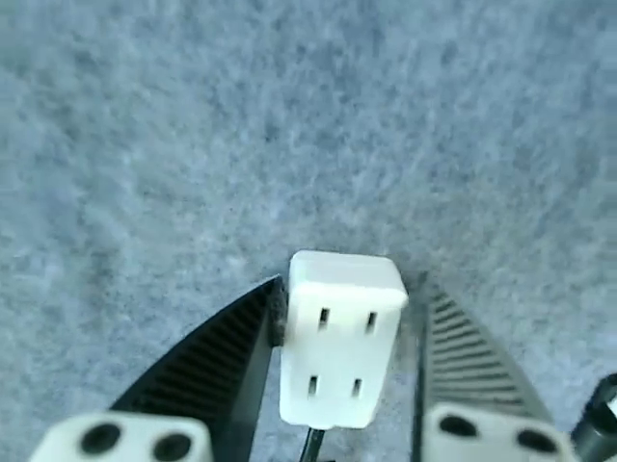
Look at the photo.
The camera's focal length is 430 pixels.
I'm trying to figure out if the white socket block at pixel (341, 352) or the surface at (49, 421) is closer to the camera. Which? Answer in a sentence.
The white socket block at pixel (341, 352) sits closer.
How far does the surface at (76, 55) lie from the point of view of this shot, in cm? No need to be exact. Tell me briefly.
9 cm, roughly.
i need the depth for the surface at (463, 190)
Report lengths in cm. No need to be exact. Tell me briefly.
Maybe 11 cm.
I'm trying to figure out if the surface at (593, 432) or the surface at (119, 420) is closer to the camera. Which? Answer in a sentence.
The closer one is the surface at (119, 420).
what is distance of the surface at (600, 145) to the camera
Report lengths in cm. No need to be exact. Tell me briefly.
Maybe 11 cm.
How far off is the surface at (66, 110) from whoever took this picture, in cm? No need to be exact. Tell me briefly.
9 cm from the camera.
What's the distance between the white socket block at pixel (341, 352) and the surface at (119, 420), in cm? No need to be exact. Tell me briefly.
Straight line: 6 cm.
